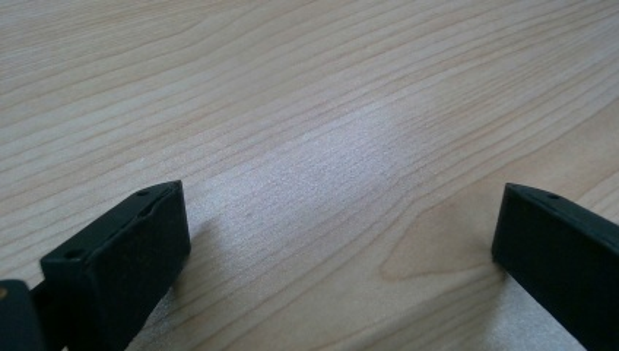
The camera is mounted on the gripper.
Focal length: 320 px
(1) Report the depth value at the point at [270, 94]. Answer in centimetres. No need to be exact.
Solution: 13 cm.
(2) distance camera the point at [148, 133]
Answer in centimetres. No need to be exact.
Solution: 12 cm.
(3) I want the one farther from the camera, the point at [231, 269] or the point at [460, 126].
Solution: The point at [460, 126].
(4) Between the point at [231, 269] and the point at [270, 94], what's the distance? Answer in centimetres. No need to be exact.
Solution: 7 cm.
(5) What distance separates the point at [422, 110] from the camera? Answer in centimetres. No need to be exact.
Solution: 12 cm.
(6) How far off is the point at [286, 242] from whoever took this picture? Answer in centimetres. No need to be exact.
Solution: 10 cm.
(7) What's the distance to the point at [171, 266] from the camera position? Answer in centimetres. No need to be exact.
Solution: 8 cm.
